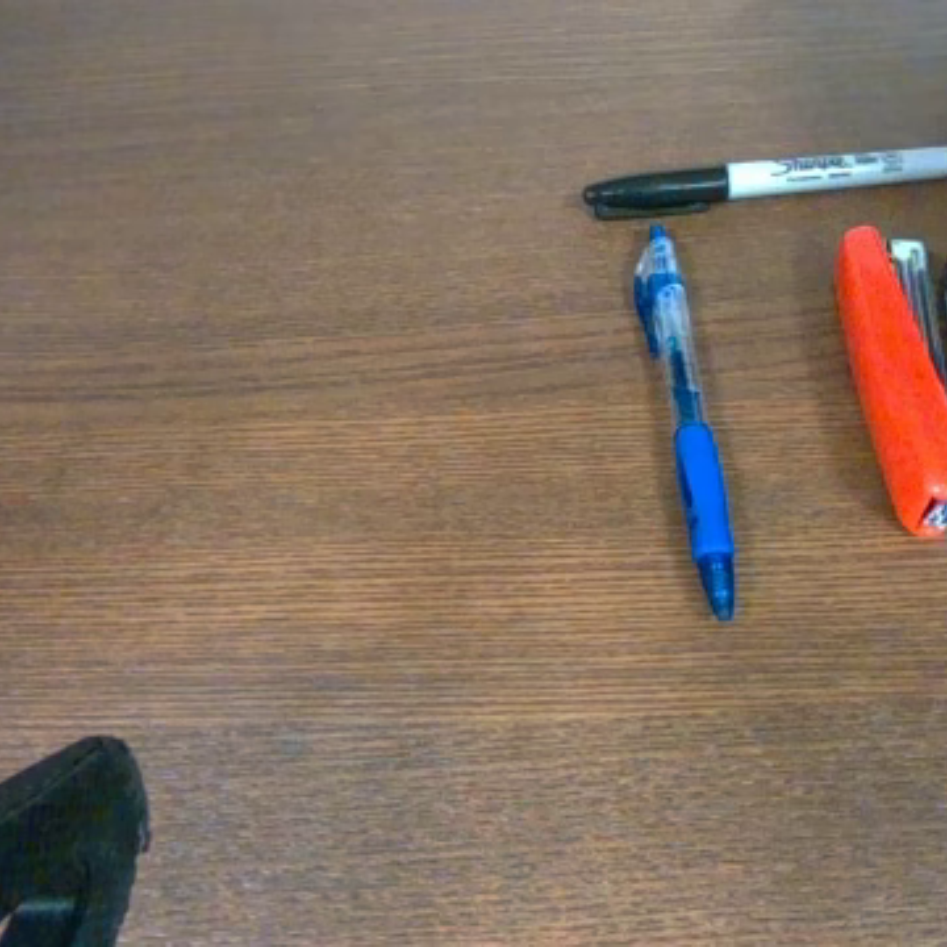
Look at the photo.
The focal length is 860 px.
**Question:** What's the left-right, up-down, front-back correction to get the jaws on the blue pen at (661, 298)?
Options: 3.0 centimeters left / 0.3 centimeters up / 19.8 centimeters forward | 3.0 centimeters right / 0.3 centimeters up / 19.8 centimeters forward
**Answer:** 3.0 centimeters right / 0.3 centimeters up / 19.8 centimeters forward

